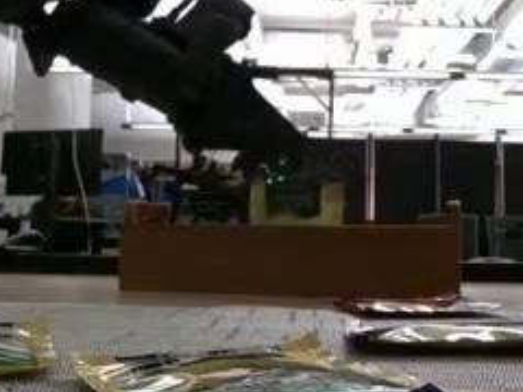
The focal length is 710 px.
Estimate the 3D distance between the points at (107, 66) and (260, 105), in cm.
11.7
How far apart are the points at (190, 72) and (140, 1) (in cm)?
13.9
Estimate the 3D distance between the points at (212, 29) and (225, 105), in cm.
6.8
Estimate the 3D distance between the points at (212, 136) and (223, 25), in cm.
11.6
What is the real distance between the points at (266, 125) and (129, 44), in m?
0.117
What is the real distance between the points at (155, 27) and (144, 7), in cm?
5.5
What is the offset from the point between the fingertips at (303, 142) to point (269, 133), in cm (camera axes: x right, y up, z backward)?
-2.6, 0.5, 2.2
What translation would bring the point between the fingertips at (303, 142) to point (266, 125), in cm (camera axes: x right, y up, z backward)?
-2.8, 1.2, 2.2
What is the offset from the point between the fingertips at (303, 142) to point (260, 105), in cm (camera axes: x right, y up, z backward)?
-3.3, 2.7, 2.0
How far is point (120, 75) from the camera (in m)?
0.521
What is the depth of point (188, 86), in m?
0.459
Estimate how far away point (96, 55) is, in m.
0.526
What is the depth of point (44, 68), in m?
0.539
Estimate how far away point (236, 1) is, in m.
0.548
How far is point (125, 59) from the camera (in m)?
0.524
